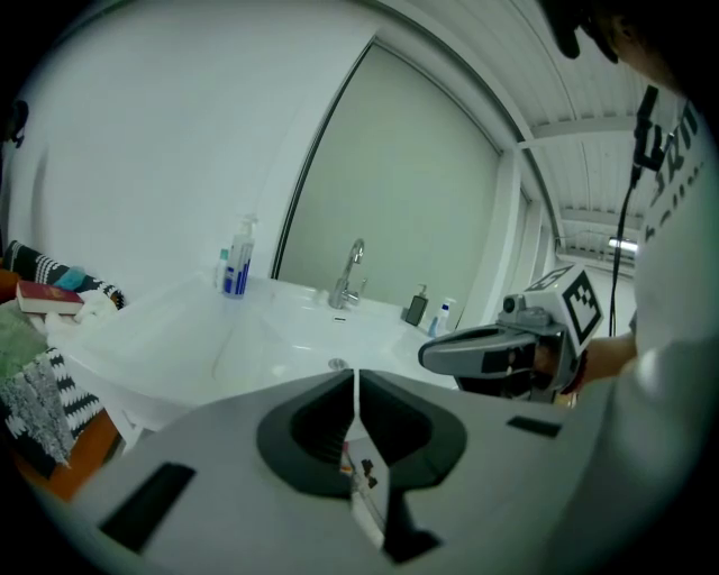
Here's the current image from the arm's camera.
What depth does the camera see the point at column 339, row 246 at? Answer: That's 83.6 cm.
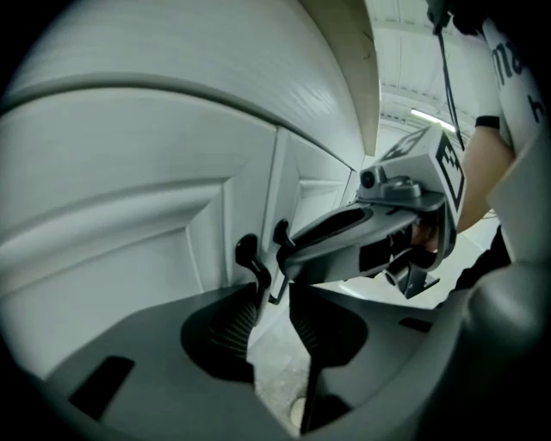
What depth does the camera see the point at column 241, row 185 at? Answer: That's 6.8 cm.
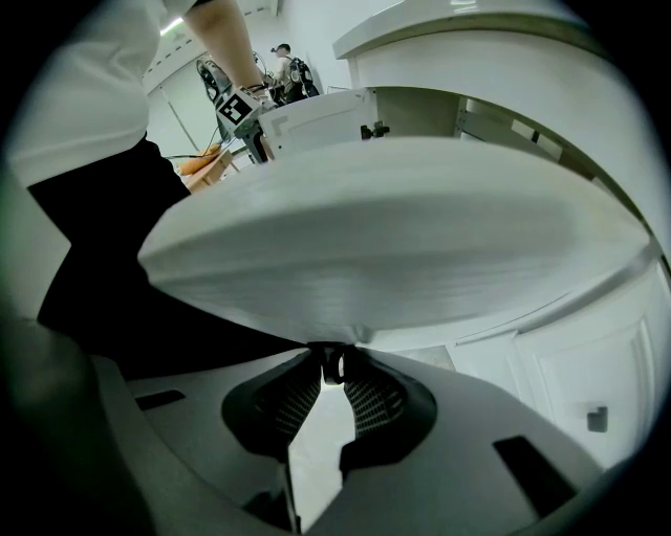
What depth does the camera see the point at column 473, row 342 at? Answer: That's 26.4 cm.
